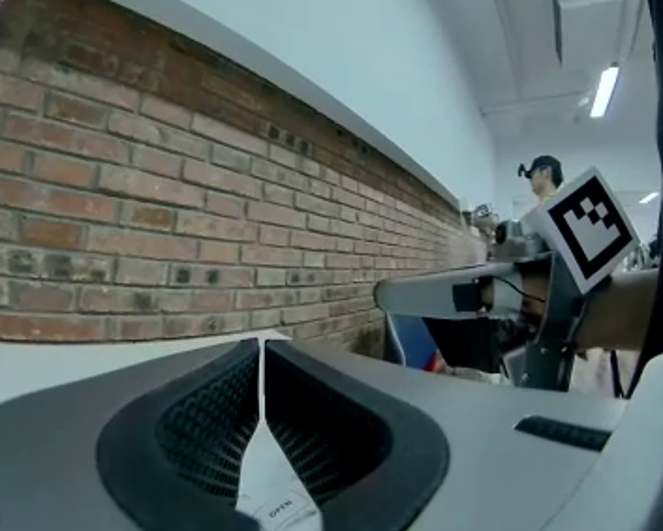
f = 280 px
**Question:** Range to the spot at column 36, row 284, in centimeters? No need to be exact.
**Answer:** It's roughly 33 centimeters from the lens.

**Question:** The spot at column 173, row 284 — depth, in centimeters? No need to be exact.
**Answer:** Approximately 55 centimeters.

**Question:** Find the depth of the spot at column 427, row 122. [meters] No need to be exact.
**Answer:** 1.36 meters or so.

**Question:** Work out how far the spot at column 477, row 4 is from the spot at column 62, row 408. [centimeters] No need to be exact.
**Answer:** About 311 centimeters.

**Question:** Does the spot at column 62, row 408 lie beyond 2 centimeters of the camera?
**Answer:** yes

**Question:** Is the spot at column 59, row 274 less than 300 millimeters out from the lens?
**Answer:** no

